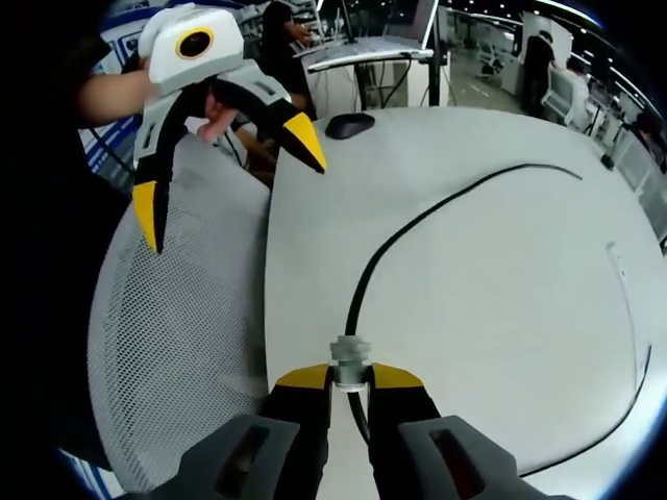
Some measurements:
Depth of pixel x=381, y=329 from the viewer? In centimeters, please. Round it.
approx. 20 cm
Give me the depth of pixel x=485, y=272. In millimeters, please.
approx. 208 mm
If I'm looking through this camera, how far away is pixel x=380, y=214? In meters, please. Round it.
approx. 0.27 m
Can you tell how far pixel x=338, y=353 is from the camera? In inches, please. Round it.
approx. 4 in
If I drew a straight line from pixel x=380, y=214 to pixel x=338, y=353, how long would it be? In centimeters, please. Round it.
approx. 20 cm
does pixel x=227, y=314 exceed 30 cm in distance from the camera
no
